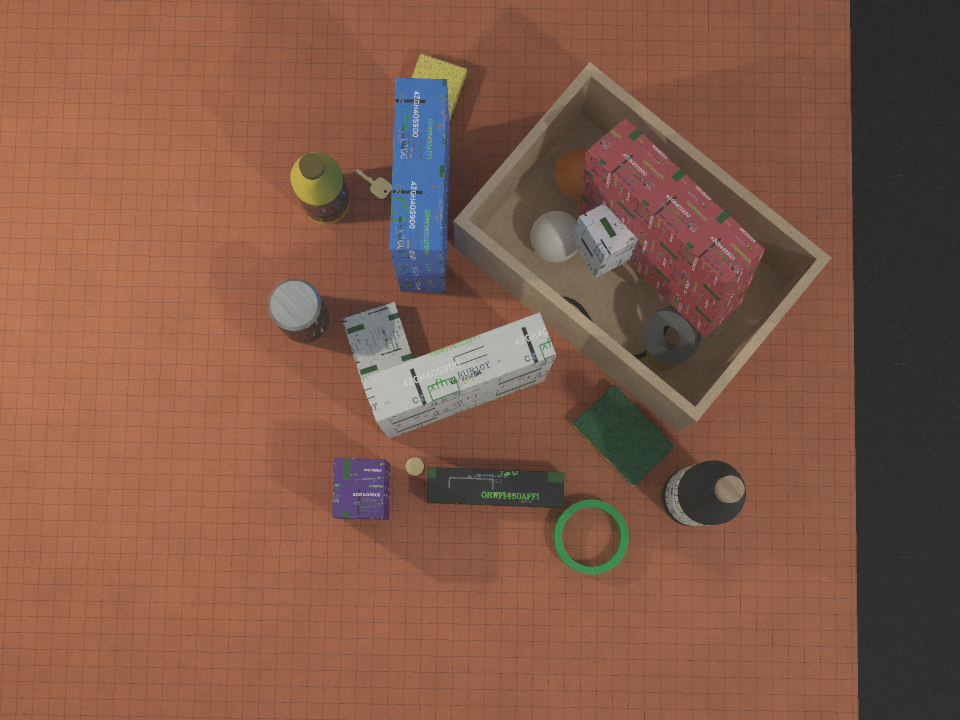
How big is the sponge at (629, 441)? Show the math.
Real size ≈ 11.4 cm
Opposite edges: (592, 404), (654, 467)
Size in pixels = sqrt((654 - 592)^2 + (467 - 404)^2) = 88 px
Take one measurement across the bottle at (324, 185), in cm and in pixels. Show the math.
Real size ≈ 5.9 cm
Opposite edges: (299, 198), (342, 177)
Size in pixels = sqrt((342 - 299)^2 + (198 - 177)^2) = 48 px
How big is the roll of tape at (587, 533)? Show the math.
Real size ≈ 9.4 cm
Opposite edges: (565, 511), (617, 563)
Size in pixels = sqrt((617 - 565)^2 + (563 - 511)^2) = 74 px
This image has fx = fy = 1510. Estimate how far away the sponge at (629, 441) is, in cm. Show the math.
Distance from the camera = focal length * real size / size in pixels = 1510 * 11.4 / 88 = 195.6 cm
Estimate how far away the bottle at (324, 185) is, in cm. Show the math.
Distance from the camera = focal length * real size / size in pixels = 1510 * 5.9 / 48 = 185.6 cm
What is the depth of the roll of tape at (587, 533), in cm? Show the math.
Distance from the camera = focal length * real size / size in pixels = 1510 * 9.4 / 74 = 191.8 cm
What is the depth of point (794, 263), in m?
1.907
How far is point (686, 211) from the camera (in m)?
1.734
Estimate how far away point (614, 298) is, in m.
1.991
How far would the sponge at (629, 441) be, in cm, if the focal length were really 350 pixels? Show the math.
Distance from the camera = focal length * real size / size in pixels = 350 * 11.4 / 88 = 45.3 cm
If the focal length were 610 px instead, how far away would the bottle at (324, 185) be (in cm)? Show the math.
Distance from the camera = focal length * real size / size in pixels = 610 * 5.9 / 48 = 75.0 cm
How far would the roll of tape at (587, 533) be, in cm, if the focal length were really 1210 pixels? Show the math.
Distance from the camera = focal length * real size / size in pixels = 1210 * 9.4 / 74 = 153.7 cm
